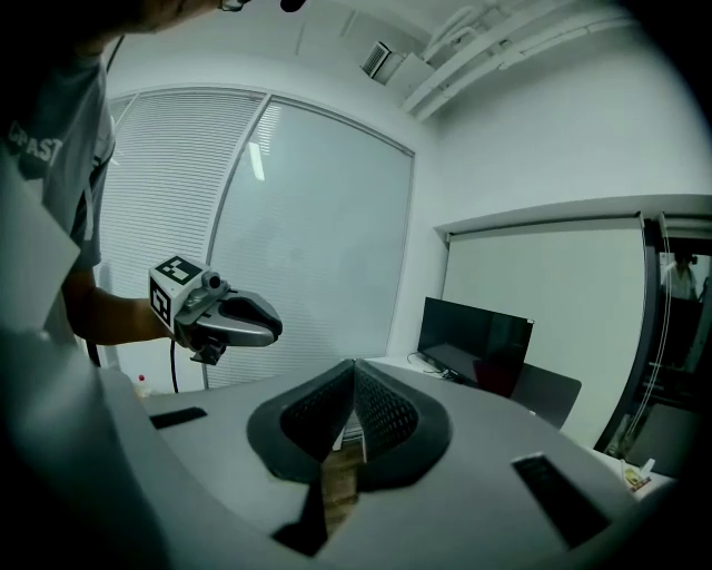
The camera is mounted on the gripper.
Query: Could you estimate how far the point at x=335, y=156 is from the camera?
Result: 92.8 centimetres.
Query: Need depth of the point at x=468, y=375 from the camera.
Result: 68.1 centimetres.
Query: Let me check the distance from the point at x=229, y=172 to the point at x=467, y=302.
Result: 170.2 centimetres.
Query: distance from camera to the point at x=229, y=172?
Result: 68.9 centimetres.
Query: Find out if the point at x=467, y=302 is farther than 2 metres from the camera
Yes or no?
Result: No.
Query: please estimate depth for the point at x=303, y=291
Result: 91.2 centimetres.
